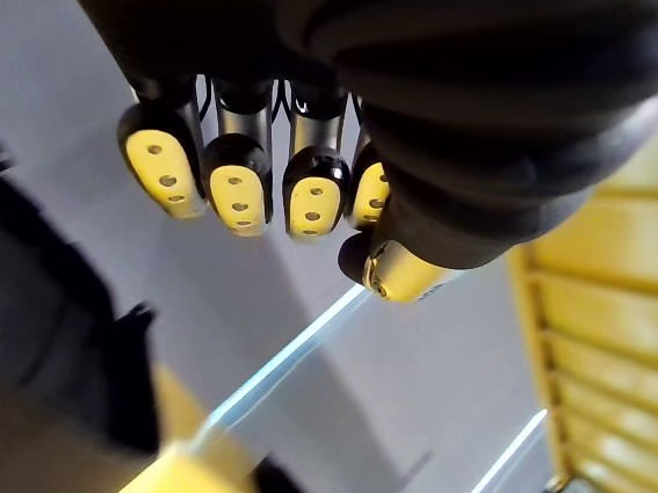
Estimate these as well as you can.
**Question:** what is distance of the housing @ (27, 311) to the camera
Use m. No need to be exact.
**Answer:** 0.13m.

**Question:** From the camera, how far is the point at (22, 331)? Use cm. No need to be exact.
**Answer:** 12cm.

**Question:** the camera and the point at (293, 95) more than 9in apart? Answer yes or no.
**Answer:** No.

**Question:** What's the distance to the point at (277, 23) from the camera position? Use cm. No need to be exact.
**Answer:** 6cm.

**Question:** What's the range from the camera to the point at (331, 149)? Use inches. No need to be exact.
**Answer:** 5in.

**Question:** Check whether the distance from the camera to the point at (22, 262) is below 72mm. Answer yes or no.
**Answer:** No.

